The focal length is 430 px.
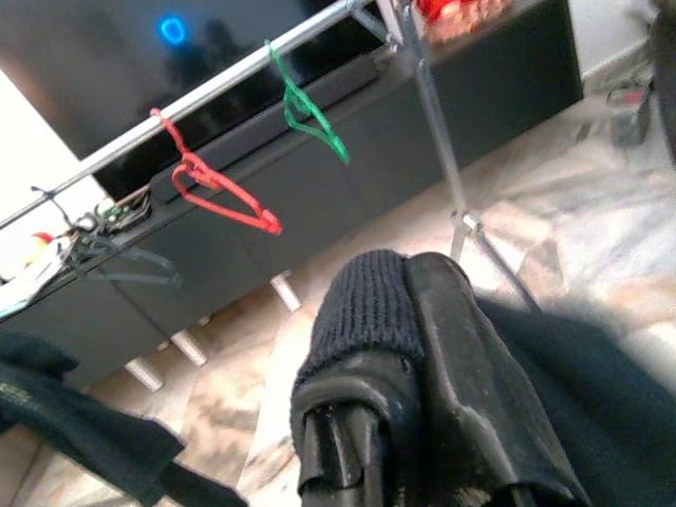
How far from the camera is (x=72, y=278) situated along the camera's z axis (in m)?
1.191

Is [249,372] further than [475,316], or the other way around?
[249,372]

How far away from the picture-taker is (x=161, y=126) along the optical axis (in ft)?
2.306

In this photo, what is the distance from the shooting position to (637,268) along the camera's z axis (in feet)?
3.288

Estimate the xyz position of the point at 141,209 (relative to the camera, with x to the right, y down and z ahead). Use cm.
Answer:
(-60.4, -11.4, 130.5)

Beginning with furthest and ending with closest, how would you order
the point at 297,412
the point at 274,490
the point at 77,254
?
the point at 77,254 > the point at 274,490 > the point at 297,412

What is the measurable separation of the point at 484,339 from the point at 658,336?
3.418 feet

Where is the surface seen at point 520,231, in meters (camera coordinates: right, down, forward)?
(0.557, -0.045, 1.289)

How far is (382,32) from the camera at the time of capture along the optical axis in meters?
0.726

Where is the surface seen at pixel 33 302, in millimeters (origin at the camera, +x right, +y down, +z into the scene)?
(-855, 158, 1188)

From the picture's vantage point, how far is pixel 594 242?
112.1 centimetres

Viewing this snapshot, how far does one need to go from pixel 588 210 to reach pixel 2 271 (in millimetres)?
1876

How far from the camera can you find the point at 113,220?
1.455 meters

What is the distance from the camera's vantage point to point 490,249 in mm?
921

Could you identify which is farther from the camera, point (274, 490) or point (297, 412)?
point (274, 490)

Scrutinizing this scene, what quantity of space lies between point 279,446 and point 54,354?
2.054 ft

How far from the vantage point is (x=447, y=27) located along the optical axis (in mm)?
1263

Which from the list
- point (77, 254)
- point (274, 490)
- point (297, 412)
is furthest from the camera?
point (77, 254)

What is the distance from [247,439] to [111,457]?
23.28 inches

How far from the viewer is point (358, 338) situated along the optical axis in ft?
0.202

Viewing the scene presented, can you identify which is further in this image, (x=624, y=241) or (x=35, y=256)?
(x=35, y=256)

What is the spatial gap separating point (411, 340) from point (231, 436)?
1.268m

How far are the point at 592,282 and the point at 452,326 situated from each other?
1142 millimetres
